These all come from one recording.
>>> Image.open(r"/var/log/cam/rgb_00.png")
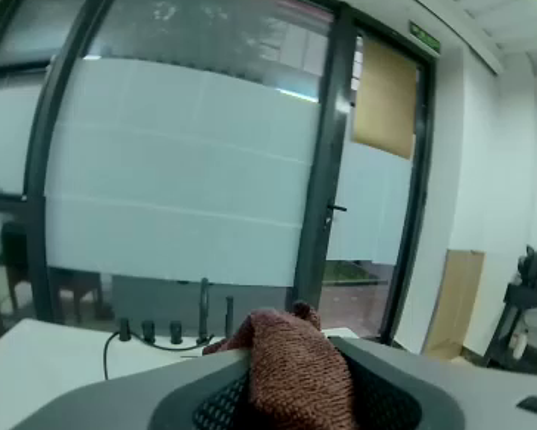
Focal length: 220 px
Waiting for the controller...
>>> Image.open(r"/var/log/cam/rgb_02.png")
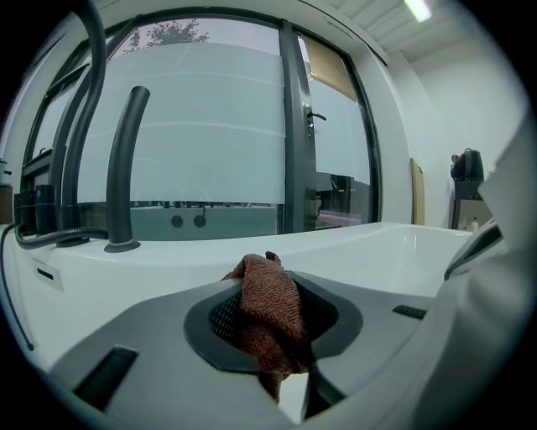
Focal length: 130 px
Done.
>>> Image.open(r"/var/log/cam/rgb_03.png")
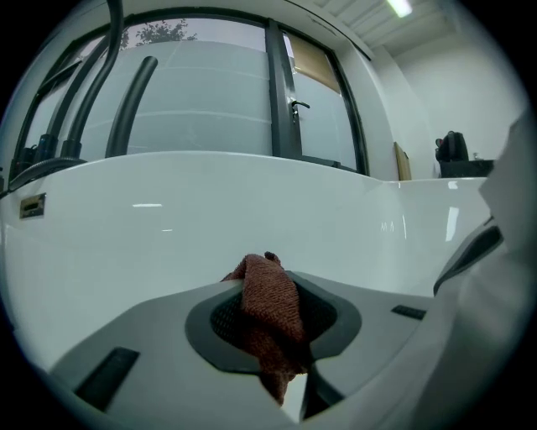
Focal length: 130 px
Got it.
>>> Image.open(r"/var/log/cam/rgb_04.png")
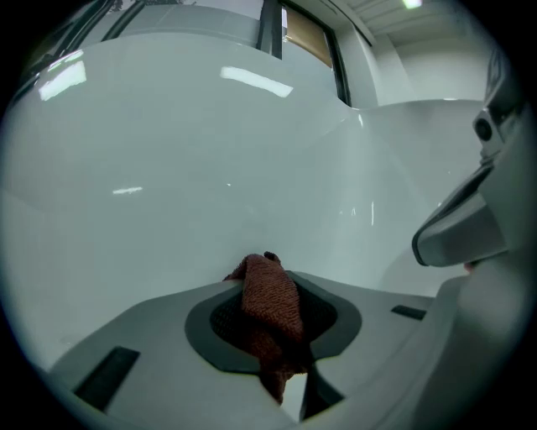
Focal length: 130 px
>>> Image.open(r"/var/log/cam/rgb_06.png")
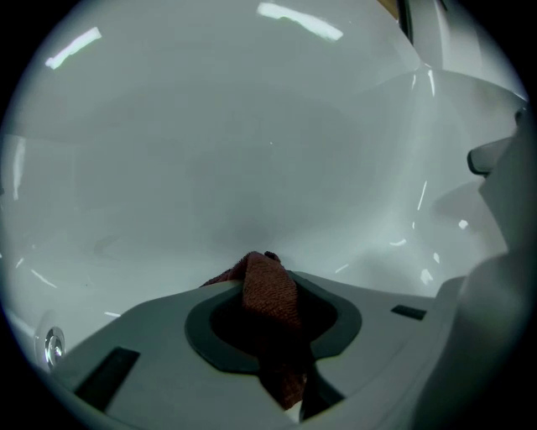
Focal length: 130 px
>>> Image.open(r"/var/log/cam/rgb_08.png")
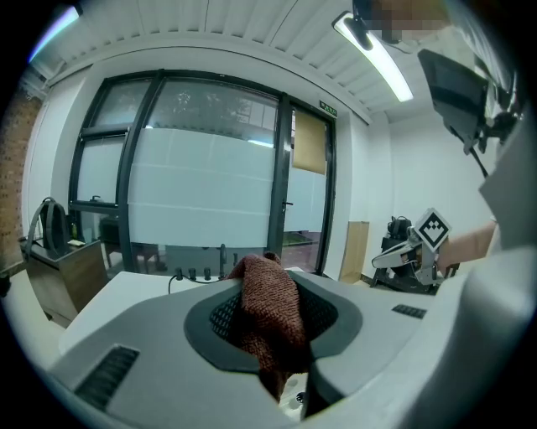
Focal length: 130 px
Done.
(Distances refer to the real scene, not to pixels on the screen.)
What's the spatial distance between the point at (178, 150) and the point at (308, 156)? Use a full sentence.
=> In the real scene, the point at (178, 150) and the point at (308, 156) are separated by 1.53 m, point to point.
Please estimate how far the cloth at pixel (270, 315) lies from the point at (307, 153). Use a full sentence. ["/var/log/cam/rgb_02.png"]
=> distance from the cloth at pixel (270, 315) to the point at (307, 153) is roughly 0.76 m
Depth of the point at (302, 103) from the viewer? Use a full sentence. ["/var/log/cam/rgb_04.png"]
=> Along the camera's viewing axis, the point at (302, 103) is 0.15 m out.
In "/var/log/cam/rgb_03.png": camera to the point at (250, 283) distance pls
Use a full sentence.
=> Along the camera's viewing axis, the point at (250, 283) is 0.07 m out.
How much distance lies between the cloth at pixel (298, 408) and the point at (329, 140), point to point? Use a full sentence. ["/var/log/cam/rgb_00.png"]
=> From the cloth at pixel (298, 408) to the point at (329, 140) it is 1.40 m.
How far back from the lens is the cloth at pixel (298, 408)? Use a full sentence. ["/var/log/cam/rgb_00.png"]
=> The cloth at pixel (298, 408) lies at roughly 0.05 m from the camera.
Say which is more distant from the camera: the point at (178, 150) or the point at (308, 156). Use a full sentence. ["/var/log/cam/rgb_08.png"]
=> As for the point at (178, 150) and the point at (308, 156), the farther away is the point at (308, 156).
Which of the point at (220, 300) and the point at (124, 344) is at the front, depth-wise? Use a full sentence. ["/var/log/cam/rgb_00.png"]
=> Of the point at (220, 300) and the point at (124, 344), the shallower in depth is the point at (124, 344).
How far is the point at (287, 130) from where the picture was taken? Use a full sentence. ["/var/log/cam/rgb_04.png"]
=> The range from the camera to the point at (287, 130) is 0.14 m.
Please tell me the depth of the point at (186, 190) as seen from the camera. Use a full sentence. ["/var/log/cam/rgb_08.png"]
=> The distance between the lens and the point at (186, 190) is 1.10 m.
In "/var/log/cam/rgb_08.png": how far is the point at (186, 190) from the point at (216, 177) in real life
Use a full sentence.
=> Between the point at (216, 177) and the point at (186, 190), the distance is 0.33 m.
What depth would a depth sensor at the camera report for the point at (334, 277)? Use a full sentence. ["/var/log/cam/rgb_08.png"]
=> Seen from the camera, the point at (334, 277) lies at a depth of 1.61 m.
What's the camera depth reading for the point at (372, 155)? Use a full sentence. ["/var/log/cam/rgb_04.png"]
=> Looking through the camera, the point at (372, 155) is about 0.20 m away.
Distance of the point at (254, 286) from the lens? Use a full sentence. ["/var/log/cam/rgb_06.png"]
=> From the lens, the point at (254, 286) is about 0.07 m away.
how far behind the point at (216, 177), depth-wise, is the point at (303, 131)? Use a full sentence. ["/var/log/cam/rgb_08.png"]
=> How much farther the point at (303, 131) is than the point at (216, 177) from the camera: 0.30 m.
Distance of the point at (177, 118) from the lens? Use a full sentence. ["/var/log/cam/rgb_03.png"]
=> In camera coordinates, the point at (177, 118) has a depth of 0.47 m.
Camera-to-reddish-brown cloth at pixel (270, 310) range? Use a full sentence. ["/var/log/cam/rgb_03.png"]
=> The camera sees the reddish-brown cloth at pixel (270, 310) at a depth of 0.06 m.
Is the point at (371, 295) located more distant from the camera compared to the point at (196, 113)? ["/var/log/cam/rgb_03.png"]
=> No
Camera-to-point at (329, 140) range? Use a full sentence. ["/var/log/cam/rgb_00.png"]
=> The camera's distance to the point at (329, 140) comes out to 1.30 m.
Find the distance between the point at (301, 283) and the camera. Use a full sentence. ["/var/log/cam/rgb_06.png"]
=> The estimated depth of the point at (301, 283) from the camera is 0.08 m.
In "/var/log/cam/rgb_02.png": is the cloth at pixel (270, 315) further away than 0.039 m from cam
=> Yes
